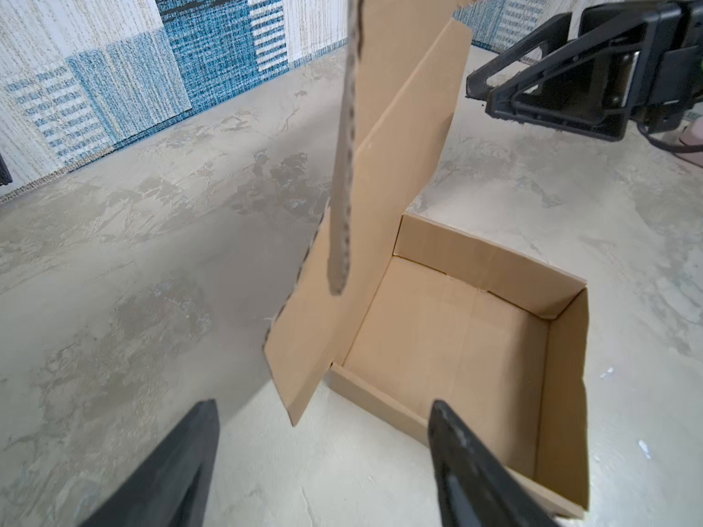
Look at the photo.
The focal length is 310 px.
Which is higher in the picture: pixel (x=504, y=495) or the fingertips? the fingertips
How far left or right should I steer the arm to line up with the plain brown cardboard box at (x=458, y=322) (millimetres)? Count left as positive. -122
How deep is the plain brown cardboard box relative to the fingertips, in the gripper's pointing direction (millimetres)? 155
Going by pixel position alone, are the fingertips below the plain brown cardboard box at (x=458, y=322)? yes
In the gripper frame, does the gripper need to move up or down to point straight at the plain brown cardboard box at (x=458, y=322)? down
